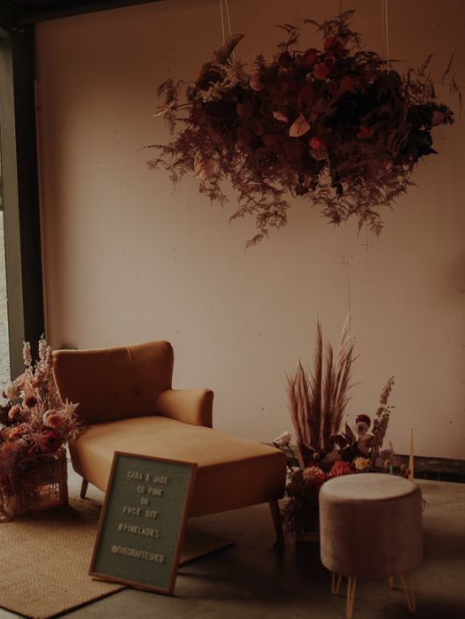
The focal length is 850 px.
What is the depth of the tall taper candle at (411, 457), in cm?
367.4
